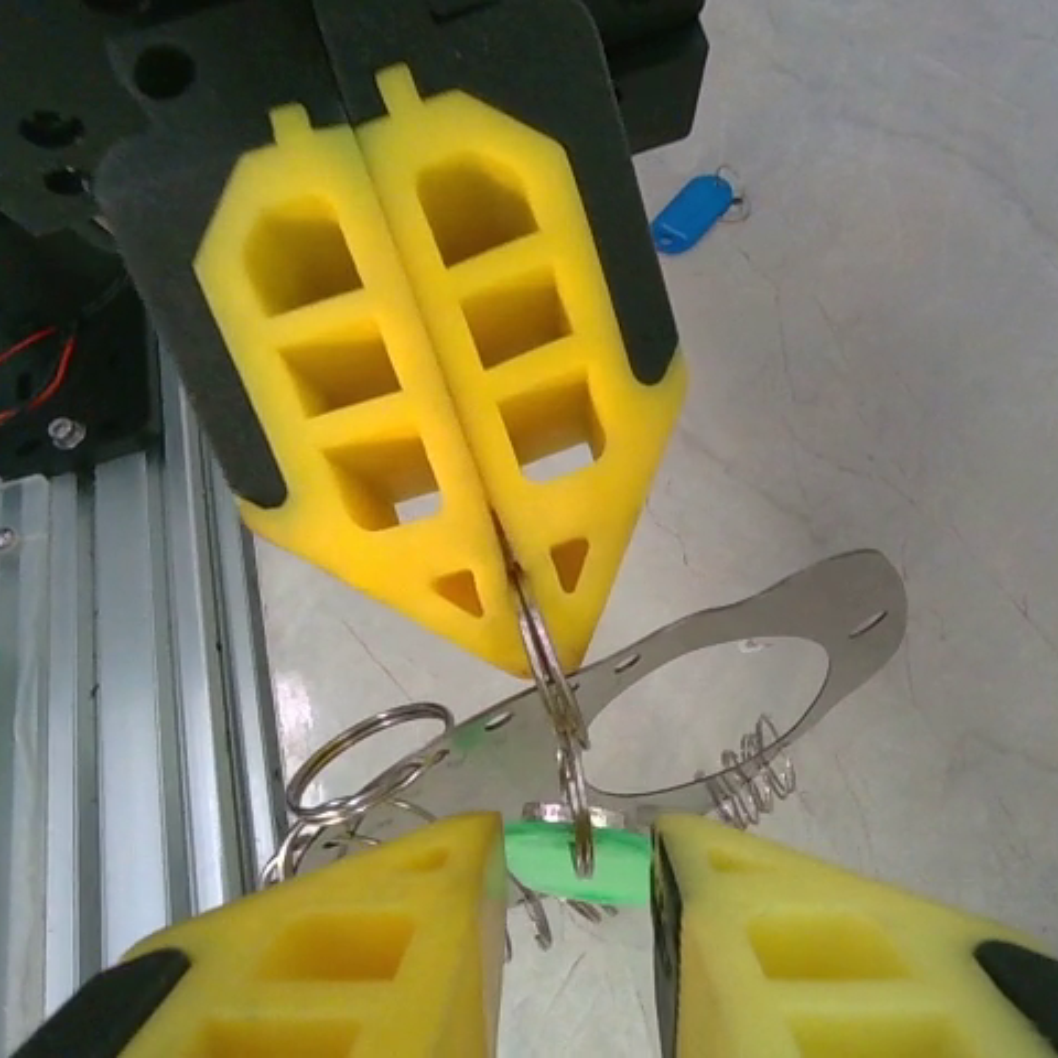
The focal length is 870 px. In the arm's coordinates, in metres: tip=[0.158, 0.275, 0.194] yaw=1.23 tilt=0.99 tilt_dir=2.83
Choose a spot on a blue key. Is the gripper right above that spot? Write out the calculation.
Blue key: at (704, 197)
Going straight down, the gripper lands at: (613, 968)
Gap right in the image ≈ 0.052 m
Gap up in the image ≈ 0.309 m
Image right, in the arm's axes = (cos(yaw), sin(yaw)) = (cos(1.23), sin(1.23)) = (0.334, 0.942)
Image up, in the arm's axes = (-sin(yaw), cos(yaw)) = (-0.942, 0.334)
Move = gap right · image right + gap up · image up = 0.052 · (0.334, 0.942) + 0.309 · (-0.942, 0.334) = (-0.274, 0.152) m
Goal = tip + move = (0.158, 0.275) + (-0.274, 0.152) = (-0.116, 0.427) m
Length of the move = √((-0.274)² + 0.152²) = 0.313 m
Lined up (within 0.02 m)? 0.313 ≥ 0.02, so no
